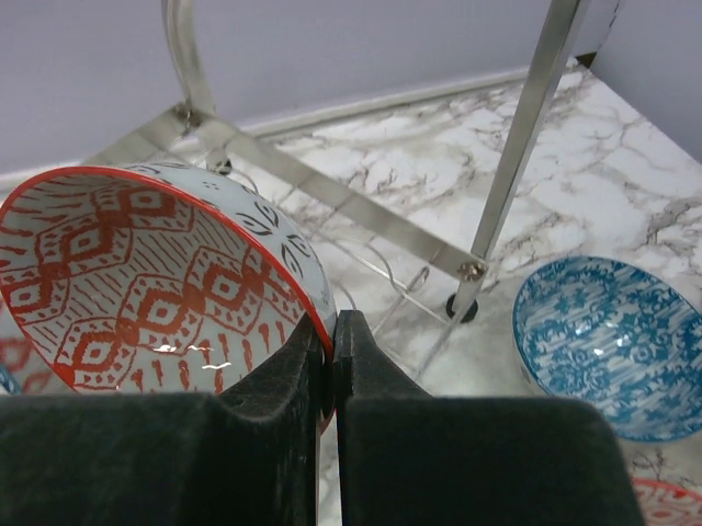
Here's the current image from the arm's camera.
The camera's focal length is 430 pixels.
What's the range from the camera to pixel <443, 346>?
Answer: 0.310 m
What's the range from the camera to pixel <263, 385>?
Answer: 0.083 m
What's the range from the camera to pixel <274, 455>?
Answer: 0.049 m
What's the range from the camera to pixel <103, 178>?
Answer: 0.127 m
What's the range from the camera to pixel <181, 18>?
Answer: 0.293 m
